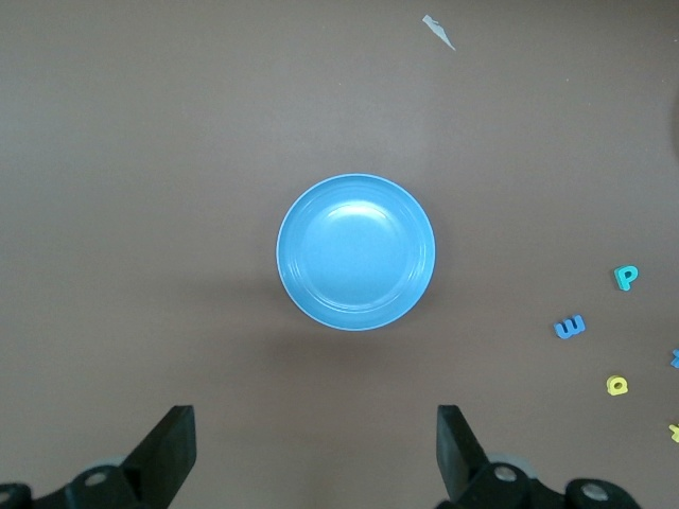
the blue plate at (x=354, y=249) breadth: 195mm
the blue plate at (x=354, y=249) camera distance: 529mm
